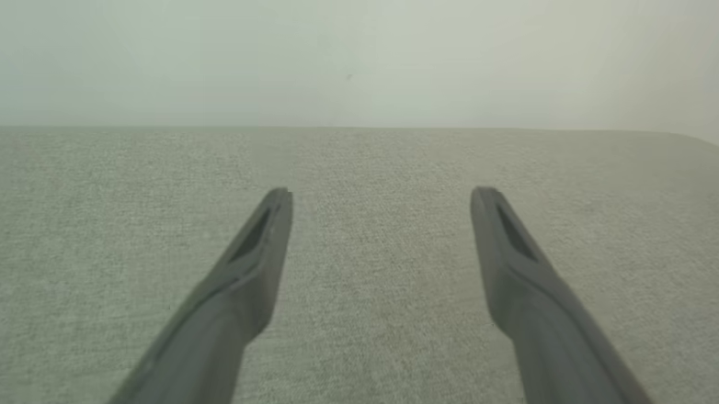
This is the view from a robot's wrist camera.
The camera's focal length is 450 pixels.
what is distance of the surface at (391, 53) to the camera
around 53.9 cm
From the surface at (44, 273), how far is the surface at (220, 213)?
around 8.0 cm
For the surface at (275, 393) and the surface at (490, 340), whose distance to the camera is larger?
the surface at (490, 340)
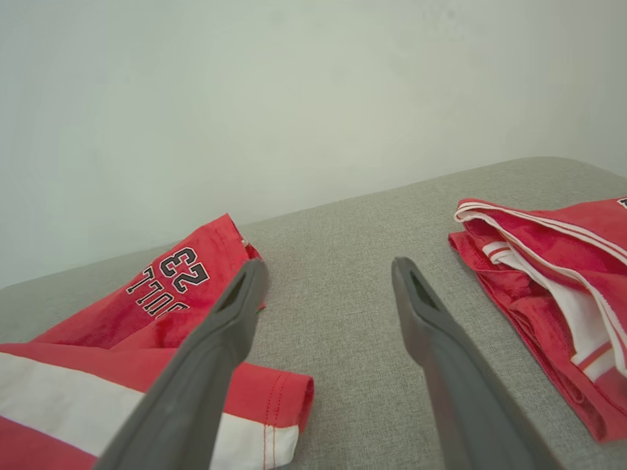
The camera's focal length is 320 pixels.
what is distance of the jersey seen at (607, 280) to the camera
around 16.9 cm
From the shorts seen at (182, 286), how far is the jersey seen at (607, 280)?
around 30.7 cm
For the surface at (591, 115) and the surface at (309, 284), whose distance to the camera is larger?
the surface at (591, 115)
